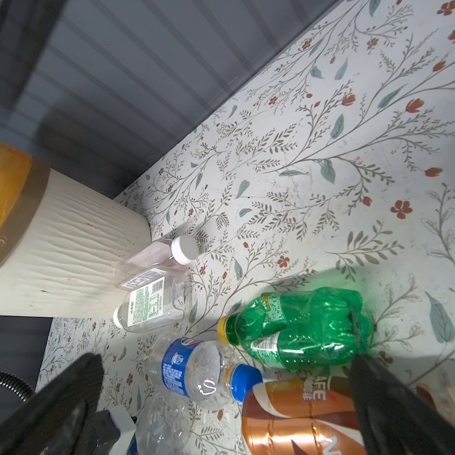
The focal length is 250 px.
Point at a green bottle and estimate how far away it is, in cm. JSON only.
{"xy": [299, 330], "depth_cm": 21.8}
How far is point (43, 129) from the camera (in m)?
0.556
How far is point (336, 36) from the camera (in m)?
0.360
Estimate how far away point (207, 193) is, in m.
0.448
